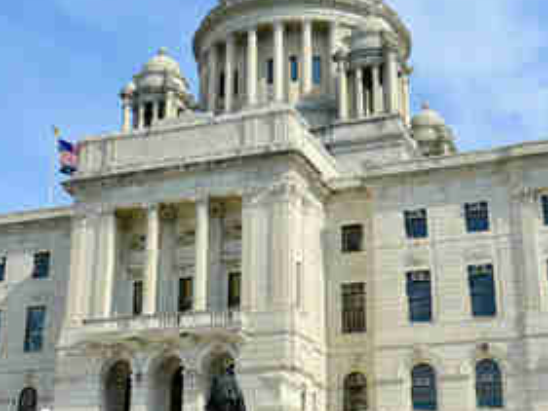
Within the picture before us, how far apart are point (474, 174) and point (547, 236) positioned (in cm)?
496

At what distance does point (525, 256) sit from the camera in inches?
1960

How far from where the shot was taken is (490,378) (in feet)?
160

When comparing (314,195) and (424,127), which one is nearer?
(314,195)

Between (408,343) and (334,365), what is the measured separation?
163 inches

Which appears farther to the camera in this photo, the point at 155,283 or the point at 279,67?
the point at 279,67

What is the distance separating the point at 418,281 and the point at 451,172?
19.5ft

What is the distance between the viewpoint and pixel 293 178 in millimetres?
50493

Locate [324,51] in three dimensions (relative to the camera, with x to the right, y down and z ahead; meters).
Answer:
(3.92, -11.93, 77.99)

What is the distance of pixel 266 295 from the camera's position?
4878 centimetres

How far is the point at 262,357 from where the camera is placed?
47.2 meters

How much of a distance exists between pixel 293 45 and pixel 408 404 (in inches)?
1431

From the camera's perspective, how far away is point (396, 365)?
50554mm

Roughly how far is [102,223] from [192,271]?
5.37 m

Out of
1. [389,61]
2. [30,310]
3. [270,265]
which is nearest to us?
[270,265]

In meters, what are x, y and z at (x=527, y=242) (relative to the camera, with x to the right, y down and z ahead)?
(12.45, 1.80, 49.98)

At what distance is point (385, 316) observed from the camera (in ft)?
170

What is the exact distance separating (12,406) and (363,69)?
108 feet

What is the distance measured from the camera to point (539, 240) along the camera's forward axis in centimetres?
4995

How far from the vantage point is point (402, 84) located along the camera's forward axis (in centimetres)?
7295

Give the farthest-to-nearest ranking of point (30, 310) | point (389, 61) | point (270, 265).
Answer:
point (389, 61), point (30, 310), point (270, 265)

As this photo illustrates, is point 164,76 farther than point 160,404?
Yes

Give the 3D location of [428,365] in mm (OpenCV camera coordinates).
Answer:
(7557, 7819, 50180)
